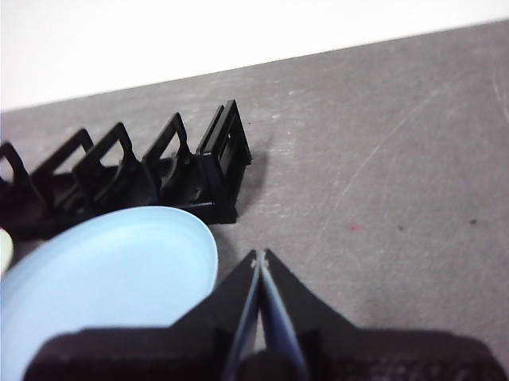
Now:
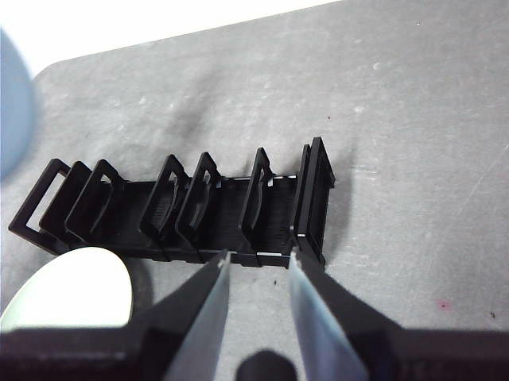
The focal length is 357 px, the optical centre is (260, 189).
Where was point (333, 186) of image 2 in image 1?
[250, 163]
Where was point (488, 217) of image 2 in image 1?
[389, 165]
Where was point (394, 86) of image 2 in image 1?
[306, 101]
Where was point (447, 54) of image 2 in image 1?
[348, 82]
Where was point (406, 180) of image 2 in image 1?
[316, 152]
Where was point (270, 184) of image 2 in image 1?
[186, 162]
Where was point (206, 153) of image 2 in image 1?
[121, 124]
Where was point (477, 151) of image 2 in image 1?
[376, 128]
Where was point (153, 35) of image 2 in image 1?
[92, 89]
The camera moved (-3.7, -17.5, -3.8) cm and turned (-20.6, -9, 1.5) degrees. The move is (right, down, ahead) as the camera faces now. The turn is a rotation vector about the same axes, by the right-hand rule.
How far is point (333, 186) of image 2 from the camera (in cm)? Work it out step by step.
Same point in image 1: (250, 163)
Lens distortion: small
With the camera's turn undone = (250, 163) rotated by (20.6, 9, -1.5) degrees = (306, 23)
Shift in y = 23 - 186 = -163 px
Pixels from centre = 23 - 189 = -166 px
Depth = (focal length * move down - pixels from centre * move ahead) / shift = (357 * (-17.5) - (-166) * (-3.8)) / (-163) = (-6247.5 - 630.8) / (-163) = -6878.3 / (-163) = 42.2 cm
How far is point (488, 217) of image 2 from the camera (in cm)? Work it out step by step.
Same point in image 1: (389, 165)
Lens distortion: small
With the camera's turn undone = (389, 165) rotated by (20.6, 9, -1.5) degrees = (472, 14)
Shift in y = 14 - 217 = -203 px
Pixels from centre = 14 - 189 = -175 px
Depth = (focal length * move down - pixels from centre * move ahead) / shift = (357 * (-17.5) - (-175) * (-3.8)) / (-203) = (-6247.5 - 665) / (-203) = -6912.5 / (-203) = 34.1 cm
